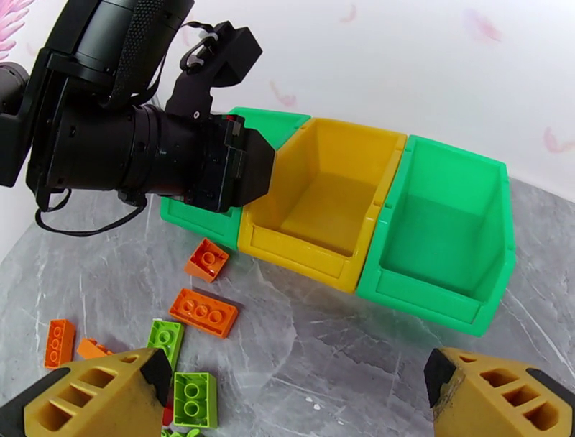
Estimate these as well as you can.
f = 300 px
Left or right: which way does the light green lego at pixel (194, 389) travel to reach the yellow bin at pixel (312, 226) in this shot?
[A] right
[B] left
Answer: [A] right
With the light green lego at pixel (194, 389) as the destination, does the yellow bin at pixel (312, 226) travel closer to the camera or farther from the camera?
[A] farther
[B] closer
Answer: [B] closer
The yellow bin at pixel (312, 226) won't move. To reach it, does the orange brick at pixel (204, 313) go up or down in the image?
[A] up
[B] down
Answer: [A] up
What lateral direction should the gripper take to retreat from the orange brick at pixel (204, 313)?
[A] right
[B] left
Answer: [A] right
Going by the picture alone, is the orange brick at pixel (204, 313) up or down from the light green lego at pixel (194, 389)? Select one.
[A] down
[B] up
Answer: [B] up
